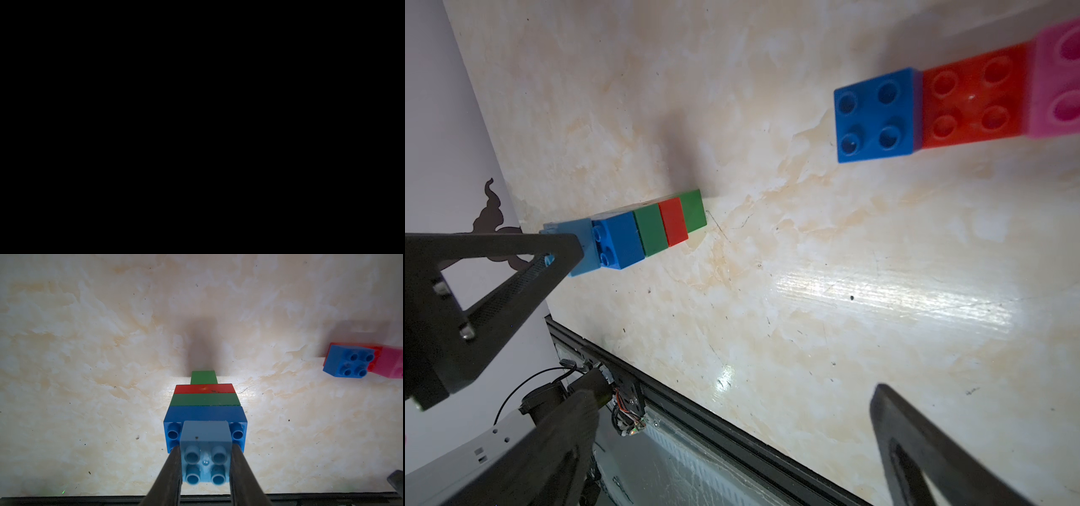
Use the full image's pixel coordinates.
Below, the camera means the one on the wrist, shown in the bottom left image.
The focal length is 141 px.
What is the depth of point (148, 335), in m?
0.18
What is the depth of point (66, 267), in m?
0.15
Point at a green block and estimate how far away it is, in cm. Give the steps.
Location: (205, 404)
Edge pixels: (171, 399), (238, 399)
Apparent size = 238 - 171 = 67 px
Real size ≈ 6.3 cm
Depth = focal length × real size / apparent size = 141 × 6.3 / 67 = 13.3 cm
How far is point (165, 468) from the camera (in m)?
0.08
